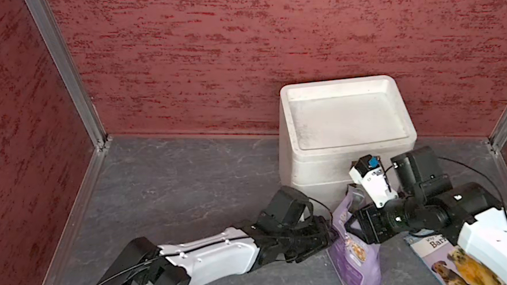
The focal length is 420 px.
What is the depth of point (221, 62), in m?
1.068
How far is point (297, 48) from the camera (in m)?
1.034
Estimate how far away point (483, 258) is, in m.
0.540
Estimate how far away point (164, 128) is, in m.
1.256
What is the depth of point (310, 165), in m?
0.888
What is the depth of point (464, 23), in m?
0.983
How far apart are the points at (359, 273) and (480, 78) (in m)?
0.646
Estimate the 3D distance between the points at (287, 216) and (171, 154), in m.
0.575
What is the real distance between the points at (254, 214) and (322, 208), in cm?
30.7
